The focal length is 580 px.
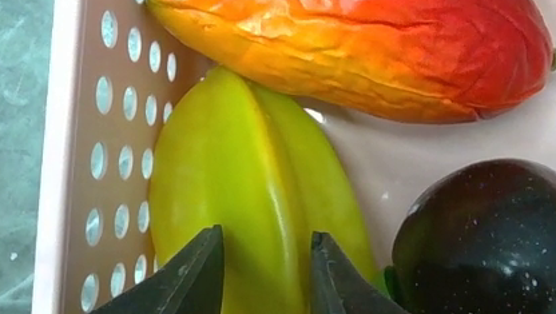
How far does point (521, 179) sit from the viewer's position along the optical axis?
0.142 meters

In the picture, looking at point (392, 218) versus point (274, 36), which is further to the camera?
point (392, 218)

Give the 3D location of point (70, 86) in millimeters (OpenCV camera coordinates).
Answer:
(-42, -14, 118)

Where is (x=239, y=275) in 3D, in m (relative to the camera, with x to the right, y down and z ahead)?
(-0.010, 0.030, 0.146)

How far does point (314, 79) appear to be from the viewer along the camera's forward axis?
0.481ft

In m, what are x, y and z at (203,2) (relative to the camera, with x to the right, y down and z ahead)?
(-0.018, -0.038, 0.142)

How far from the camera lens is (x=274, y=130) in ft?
0.497

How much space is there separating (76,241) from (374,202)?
10.3cm

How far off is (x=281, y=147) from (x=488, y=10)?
6.3 centimetres

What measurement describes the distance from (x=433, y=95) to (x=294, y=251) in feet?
0.174

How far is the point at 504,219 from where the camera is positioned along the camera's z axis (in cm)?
13.5

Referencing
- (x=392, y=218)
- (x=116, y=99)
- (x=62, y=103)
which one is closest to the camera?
(x=62, y=103)

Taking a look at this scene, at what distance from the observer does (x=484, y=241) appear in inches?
5.31

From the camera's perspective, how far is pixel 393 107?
0.498 ft

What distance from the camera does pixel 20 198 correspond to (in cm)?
20.5

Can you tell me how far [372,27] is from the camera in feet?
0.461

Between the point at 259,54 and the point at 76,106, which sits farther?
the point at 259,54

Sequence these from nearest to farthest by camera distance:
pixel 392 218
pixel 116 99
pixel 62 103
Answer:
pixel 62 103 → pixel 116 99 → pixel 392 218

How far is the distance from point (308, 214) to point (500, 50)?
2.55 inches

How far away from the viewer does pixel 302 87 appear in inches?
5.92

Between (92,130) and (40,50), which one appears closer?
(92,130)

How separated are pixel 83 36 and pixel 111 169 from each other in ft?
0.106

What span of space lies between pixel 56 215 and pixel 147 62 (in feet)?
0.176
